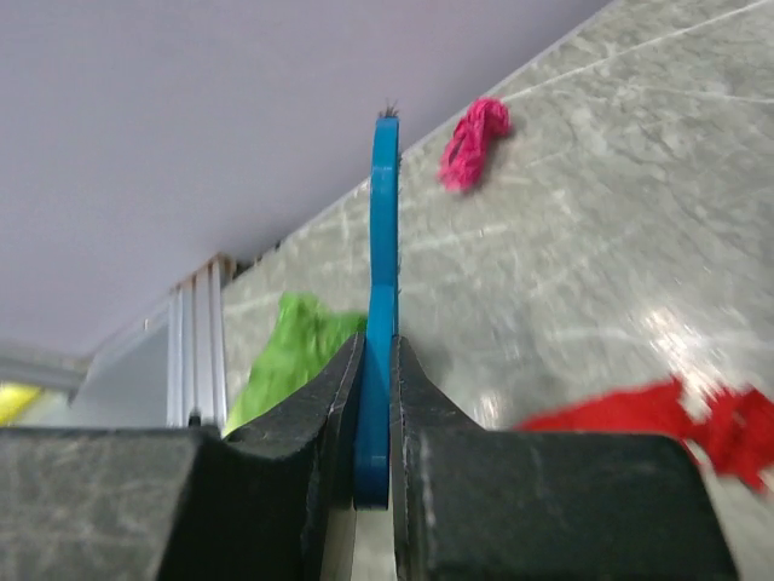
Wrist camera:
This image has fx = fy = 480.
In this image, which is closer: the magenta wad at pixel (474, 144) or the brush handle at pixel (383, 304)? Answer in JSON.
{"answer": "brush handle"}
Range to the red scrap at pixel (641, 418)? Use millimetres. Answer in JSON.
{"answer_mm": 261}
